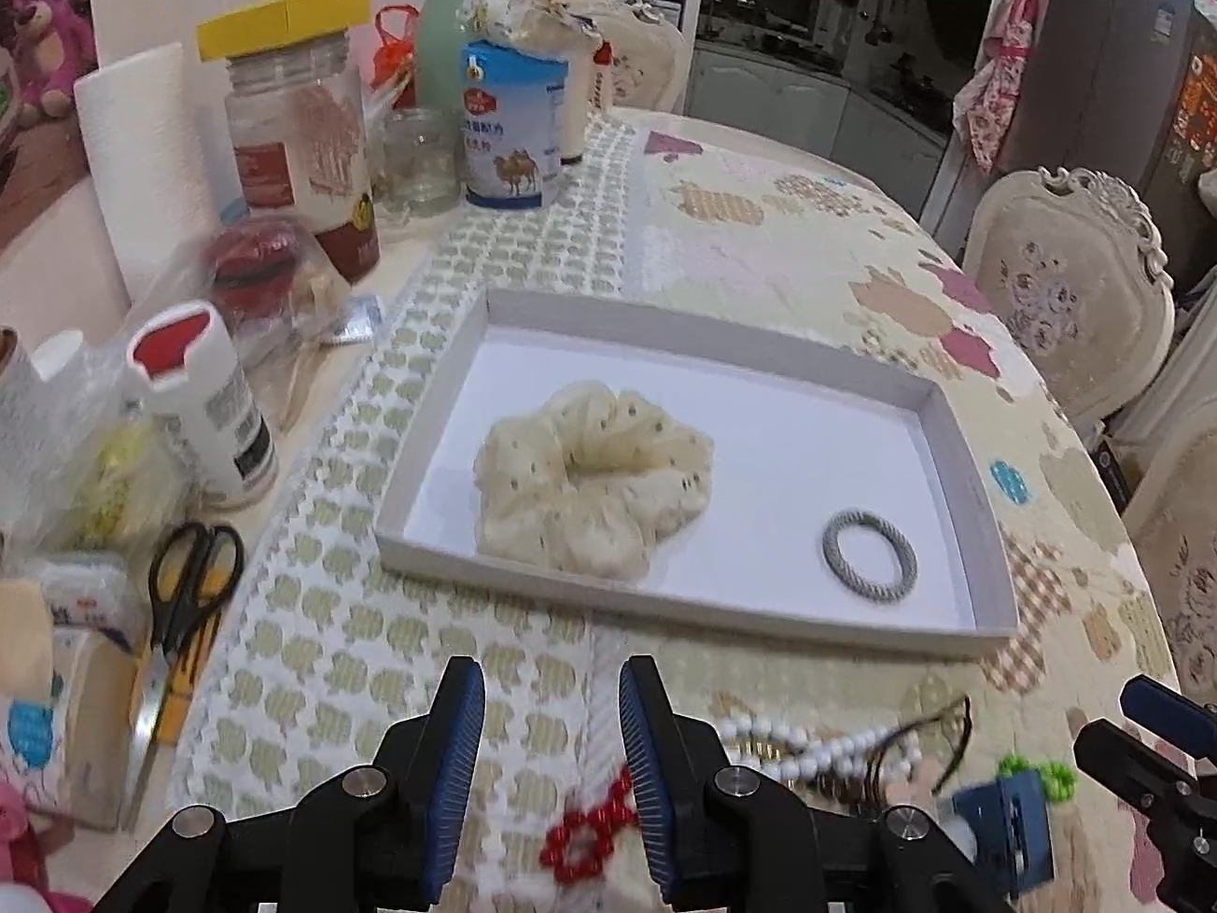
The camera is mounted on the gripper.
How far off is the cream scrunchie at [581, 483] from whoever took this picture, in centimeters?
27.1 cm

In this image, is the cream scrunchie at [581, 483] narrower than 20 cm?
yes

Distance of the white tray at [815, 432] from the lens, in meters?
0.343 m

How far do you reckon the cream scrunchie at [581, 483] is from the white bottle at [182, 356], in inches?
7.9 in

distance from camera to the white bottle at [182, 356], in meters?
0.214 m

